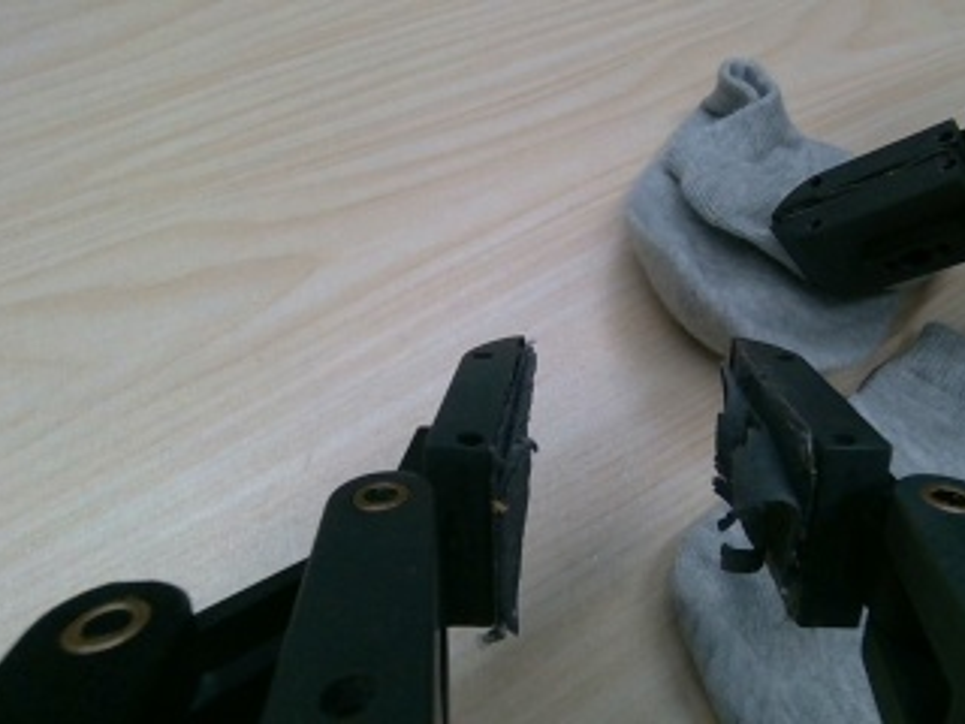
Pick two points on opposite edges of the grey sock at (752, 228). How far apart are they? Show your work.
Real size ≈ 7.6 cm
Opposite edges: (668, 143), (872, 348)
Size in pixels = √((872 − 668)² + (348 − 143)²) = 289 px
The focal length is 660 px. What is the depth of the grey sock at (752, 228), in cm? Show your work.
Distance from the camera = focal length × real size ÷ size in pixels = 660 × 7.6 ÷ 289 = 17.4 cm
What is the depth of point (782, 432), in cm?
7.9
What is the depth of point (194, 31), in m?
0.210
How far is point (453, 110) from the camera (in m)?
0.200
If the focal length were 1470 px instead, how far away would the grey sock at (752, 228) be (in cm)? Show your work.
Distance from the camera = focal length × real size ÷ size in pixels = 1470 × 7.6 ÷ 289 = 38.7 cm
